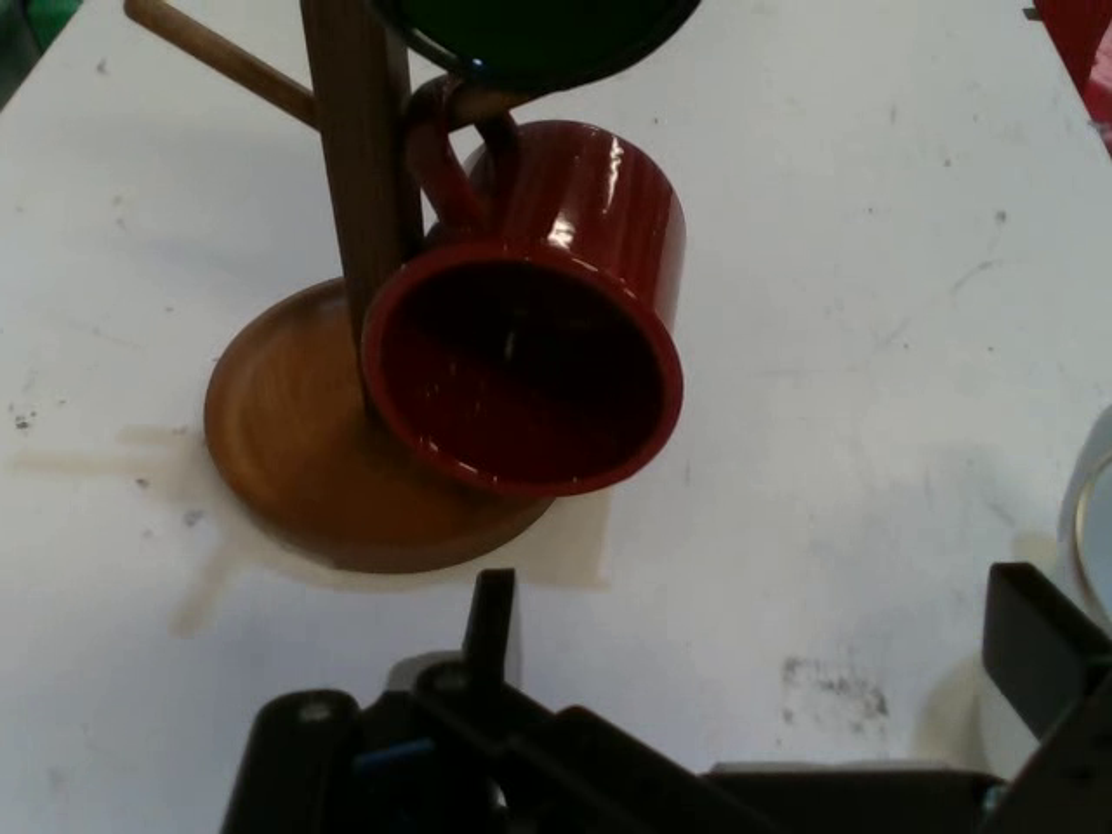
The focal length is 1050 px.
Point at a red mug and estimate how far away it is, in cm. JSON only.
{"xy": [523, 360], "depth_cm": 38.9}
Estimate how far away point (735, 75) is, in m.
0.61
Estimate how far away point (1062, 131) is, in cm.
57.7
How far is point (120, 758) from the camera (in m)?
0.33
